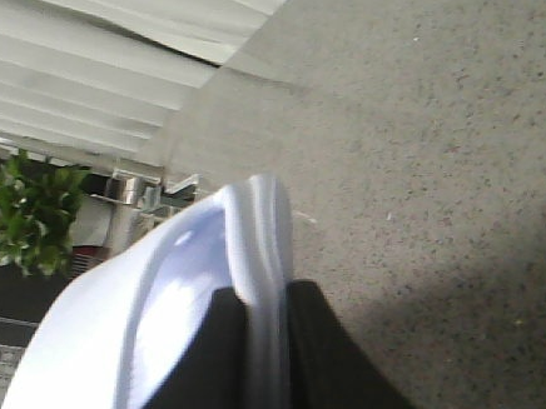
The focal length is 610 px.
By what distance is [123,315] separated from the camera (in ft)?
0.539

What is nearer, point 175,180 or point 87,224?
point 175,180

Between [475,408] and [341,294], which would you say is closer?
[475,408]

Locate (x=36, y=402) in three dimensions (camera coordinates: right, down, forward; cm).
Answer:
(-6.6, 5.5, 17.6)

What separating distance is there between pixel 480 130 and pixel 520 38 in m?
0.054

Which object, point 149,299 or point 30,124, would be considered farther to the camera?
point 30,124

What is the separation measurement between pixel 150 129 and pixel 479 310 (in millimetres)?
1161

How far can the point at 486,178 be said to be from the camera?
0.332m

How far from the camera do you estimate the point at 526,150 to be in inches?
12.20

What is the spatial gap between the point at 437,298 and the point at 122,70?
86.1cm

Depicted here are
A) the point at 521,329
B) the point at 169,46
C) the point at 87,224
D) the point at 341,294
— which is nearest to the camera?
the point at 521,329

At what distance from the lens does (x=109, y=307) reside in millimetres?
170

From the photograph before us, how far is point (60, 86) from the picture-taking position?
1206 mm

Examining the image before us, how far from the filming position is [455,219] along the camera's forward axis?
1.143 ft

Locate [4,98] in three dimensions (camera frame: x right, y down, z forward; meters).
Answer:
(-0.583, -0.231, 1.321)

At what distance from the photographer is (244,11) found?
78.2 centimetres

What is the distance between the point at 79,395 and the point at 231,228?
0.239 ft

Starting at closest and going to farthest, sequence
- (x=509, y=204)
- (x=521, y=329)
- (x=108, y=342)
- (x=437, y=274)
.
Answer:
(x=108, y=342), (x=521, y=329), (x=509, y=204), (x=437, y=274)

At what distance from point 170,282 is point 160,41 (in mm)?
844

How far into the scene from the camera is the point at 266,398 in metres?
0.096

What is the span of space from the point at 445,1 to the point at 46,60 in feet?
2.738

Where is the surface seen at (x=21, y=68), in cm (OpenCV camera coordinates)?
(-47.4, -25.8, 114.5)

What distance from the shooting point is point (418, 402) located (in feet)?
1.126
